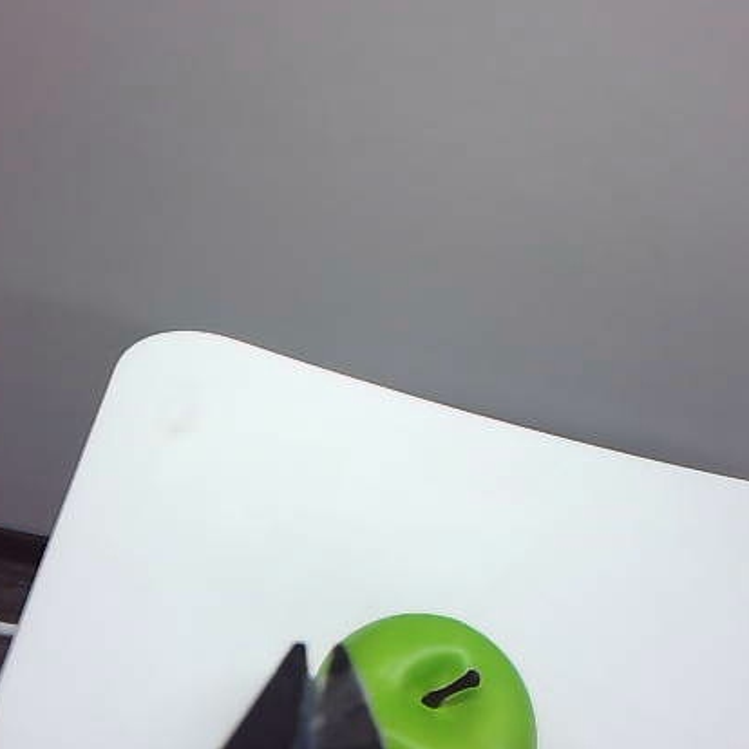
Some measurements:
- Distance of the apple seen at x=445, y=697 from the gripper fingertips?
Options: 0.19 metres | 0.41 metres
- 0.19 metres
